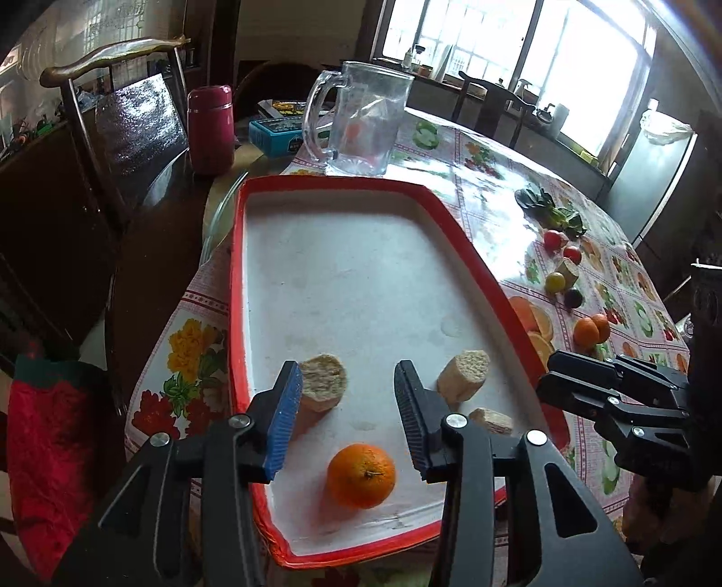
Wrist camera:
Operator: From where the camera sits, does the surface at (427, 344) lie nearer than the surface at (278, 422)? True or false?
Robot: false
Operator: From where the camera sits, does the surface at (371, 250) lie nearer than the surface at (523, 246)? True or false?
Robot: true
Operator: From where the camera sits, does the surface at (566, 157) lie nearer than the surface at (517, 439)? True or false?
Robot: false
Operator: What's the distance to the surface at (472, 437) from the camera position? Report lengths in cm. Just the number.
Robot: 6.8
